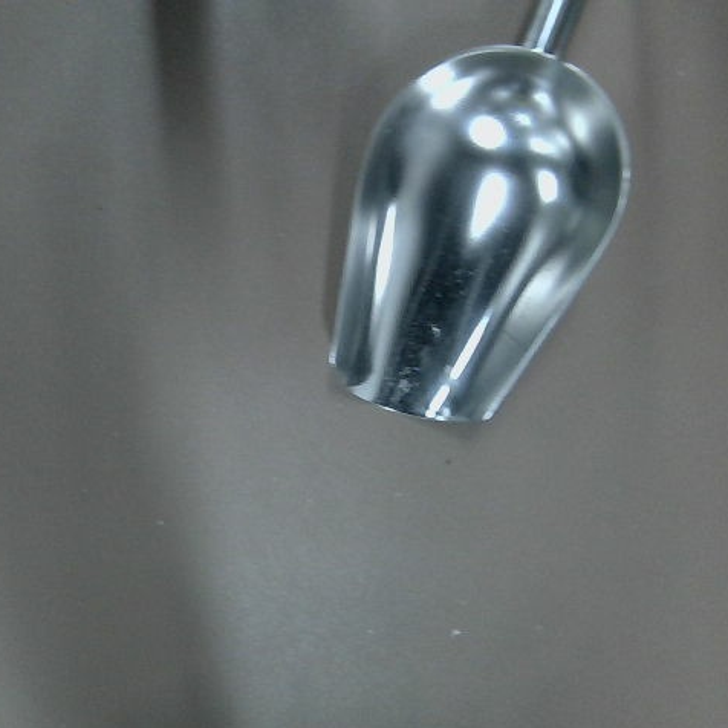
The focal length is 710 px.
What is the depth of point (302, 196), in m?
0.287
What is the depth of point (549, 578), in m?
0.310
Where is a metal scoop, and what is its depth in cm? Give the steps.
Position in the image: (493, 195)
Edge pixels: (363, 174), (611, 236)
Span in the image = sqrt((611 - 363)^2 + (236 - 174)^2) = 256 px
Actual span: about 9.9 cm
Depth = focal length * actual span / span in the image = 710 * 9.9 / 256 = 27.5 cm
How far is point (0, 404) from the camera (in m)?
0.295
